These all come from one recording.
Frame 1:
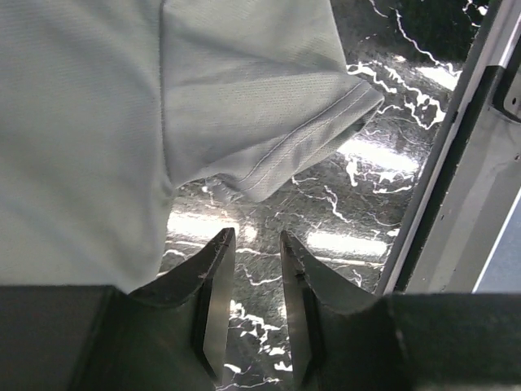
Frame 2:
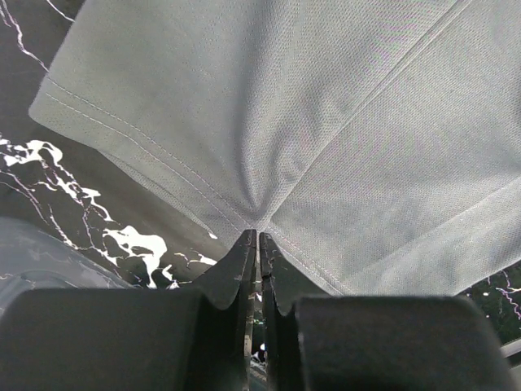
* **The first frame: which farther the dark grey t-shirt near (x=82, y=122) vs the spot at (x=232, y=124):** The spot at (x=232, y=124).
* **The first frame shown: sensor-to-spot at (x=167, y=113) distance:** 7 inches.
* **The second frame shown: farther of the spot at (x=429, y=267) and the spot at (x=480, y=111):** The spot at (x=429, y=267).
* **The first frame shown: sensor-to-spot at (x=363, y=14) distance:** 8 inches.
